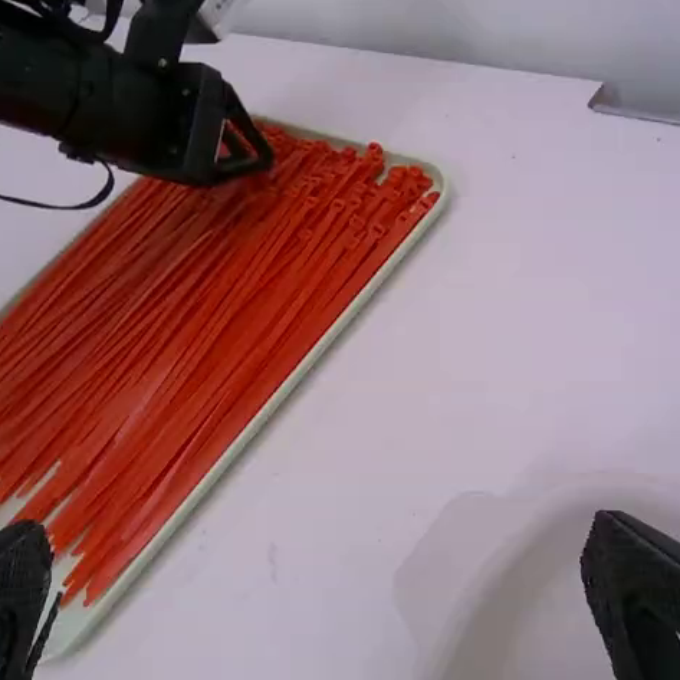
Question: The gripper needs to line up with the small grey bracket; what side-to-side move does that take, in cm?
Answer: 22.5 cm to the right or so.

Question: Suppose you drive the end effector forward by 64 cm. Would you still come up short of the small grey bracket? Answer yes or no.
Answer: no

